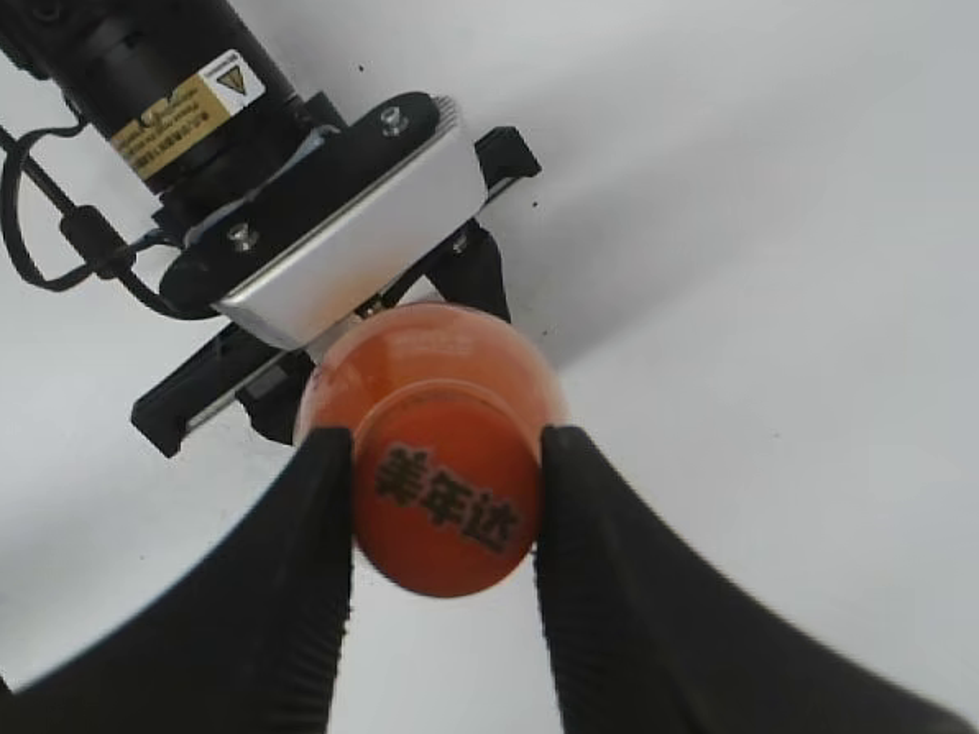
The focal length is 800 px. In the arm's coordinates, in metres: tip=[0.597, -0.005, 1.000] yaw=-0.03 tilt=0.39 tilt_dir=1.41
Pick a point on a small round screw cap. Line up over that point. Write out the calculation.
Small round screw cap: at (445, 511)
Going straight down, the gripper lands at: (449, 489)
Error right in the image ≈ -0.002 m
Error up in the image ≈ -0.001 m
Image right, in the arm's axes = (cos(yaw), sin(yaw)) = (cos(-0.03), sin(-0.03)) = (1.000, -0.030)
Image up, in the arm's axes = (-sin(yaw), cos(yaw)) = (0.030, 1.000)
Move = error right × image right + error up × image up = -0.002 × (1.000, -0.030) + (-0.001) × (0.030, 1.000) = (-0.002, -0.001) m
New position = tip + move = (0.597, -0.005) + (-0.002, -0.001) = (0.595, -0.006) m
Length of the move = √((-0.002)² + (-0.001)²) = 0.002 m
Lined up before the move (within 0.02 m)? 0.002 < 0.02, so yes
